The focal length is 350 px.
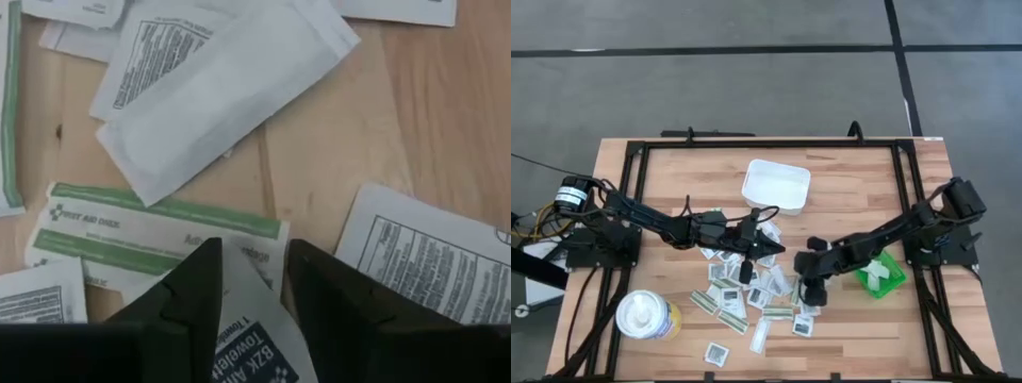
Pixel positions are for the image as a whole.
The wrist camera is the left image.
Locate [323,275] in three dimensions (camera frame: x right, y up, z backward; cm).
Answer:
(1.5, -1.9, -8.2)

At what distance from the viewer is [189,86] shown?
4.64 inches

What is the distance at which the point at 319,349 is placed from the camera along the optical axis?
0.085 m

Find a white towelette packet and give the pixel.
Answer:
(249, 341)

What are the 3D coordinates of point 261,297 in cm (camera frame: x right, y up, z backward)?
(0.2, -3.2, -10.7)

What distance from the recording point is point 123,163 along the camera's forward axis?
0.116 meters

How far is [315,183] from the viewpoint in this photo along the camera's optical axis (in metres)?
0.111

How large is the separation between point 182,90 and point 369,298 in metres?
0.087

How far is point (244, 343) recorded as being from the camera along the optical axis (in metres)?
0.105

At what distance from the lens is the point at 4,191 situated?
0.385ft

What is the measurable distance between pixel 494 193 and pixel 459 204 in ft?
0.035

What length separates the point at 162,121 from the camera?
0.117 m

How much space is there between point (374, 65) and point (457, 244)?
0.198 feet

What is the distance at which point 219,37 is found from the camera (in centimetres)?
12.0

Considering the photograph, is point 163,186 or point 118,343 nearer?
point 118,343

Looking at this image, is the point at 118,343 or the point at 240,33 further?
the point at 240,33

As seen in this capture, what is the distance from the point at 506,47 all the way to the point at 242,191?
0.093 metres

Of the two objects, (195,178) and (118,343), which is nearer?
(118,343)
